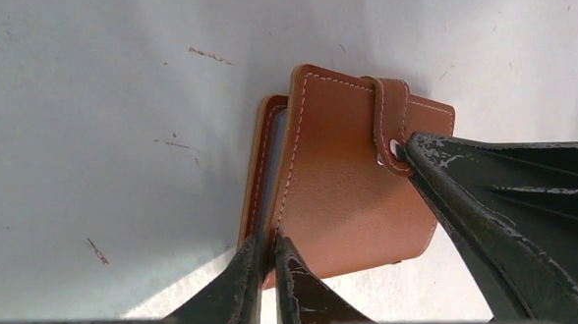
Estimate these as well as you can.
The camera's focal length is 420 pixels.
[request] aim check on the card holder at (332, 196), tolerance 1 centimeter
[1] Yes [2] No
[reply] [2]
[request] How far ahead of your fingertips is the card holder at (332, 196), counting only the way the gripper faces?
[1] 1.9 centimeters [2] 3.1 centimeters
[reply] [1]
